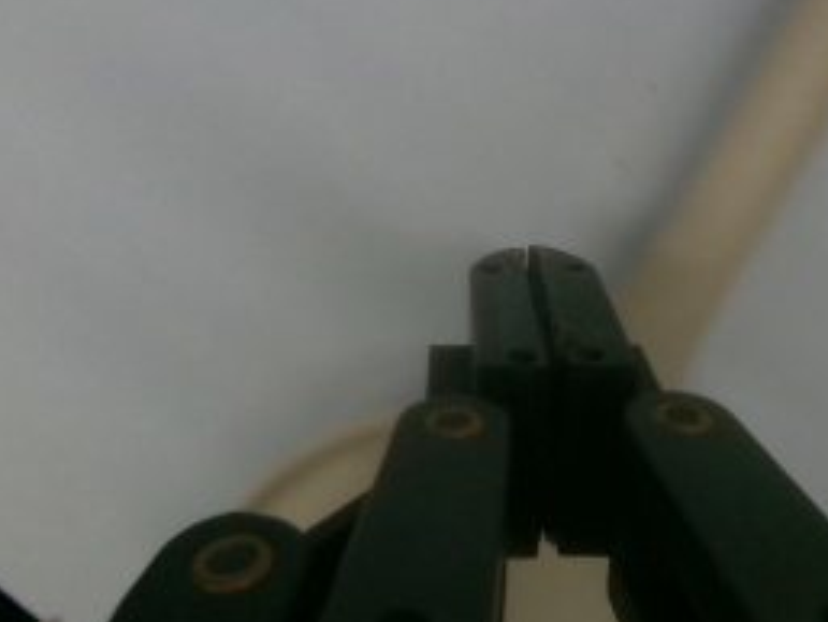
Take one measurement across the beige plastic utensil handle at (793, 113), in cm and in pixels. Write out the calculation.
Real size ~ 1.4 cm
Edges: (747, 87), (820, 129)
Apparent size = sqrt((820 - 747)**2 + (129 - 87)**2) = 84 px
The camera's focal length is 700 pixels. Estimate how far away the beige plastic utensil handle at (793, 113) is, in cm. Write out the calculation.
Depth = focal length * real size / apparent size = 700 * 1.4 / 84 = 11.7 cm
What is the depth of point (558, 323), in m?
0.085
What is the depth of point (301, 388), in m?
0.133
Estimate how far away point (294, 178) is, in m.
0.127
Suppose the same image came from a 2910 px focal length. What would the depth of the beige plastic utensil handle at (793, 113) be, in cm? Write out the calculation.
Depth = focal length * real size / apparent size = 2910 * 1.4 / 84 = 48.5 cm
